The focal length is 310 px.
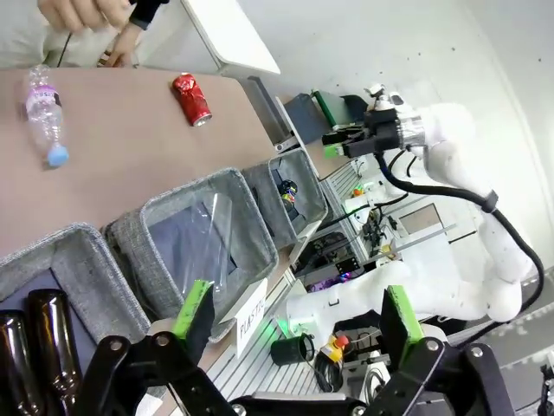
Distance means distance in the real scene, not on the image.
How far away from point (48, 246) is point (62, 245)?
3.1cm

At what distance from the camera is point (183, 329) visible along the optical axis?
10.8cm

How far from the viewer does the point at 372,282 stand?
742 millimetres

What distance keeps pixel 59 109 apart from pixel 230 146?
47.0cm

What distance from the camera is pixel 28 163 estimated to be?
0.31m

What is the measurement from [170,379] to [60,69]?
548mm

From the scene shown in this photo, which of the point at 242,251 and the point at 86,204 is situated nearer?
the point at 86,204

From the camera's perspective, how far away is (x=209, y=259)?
21.47 inches

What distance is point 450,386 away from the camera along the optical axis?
0.293 feet

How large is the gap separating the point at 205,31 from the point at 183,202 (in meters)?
0.68

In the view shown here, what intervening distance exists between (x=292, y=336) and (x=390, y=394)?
786mm

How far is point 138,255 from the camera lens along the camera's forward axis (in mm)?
354

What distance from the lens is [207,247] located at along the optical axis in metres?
0.55

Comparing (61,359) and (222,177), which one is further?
(222,177)

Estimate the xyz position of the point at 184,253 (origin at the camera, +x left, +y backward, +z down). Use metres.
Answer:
(0.163, -0.497, 0.049)

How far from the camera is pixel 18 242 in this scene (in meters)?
0.27

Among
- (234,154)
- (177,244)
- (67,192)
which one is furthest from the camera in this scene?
(234,154)

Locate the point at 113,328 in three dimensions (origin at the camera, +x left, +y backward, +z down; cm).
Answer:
(20.3, -32.3, 12.6)

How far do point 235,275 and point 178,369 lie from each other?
1.656 ft

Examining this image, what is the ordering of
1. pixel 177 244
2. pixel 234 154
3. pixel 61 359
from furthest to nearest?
pixel 234 154
pixel 177 244
pixel 61 359

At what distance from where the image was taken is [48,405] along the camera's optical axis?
21.4cm

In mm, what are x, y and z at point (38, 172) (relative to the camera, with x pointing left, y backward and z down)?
(317, -314, -66)

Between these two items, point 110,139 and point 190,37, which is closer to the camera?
point 110,139
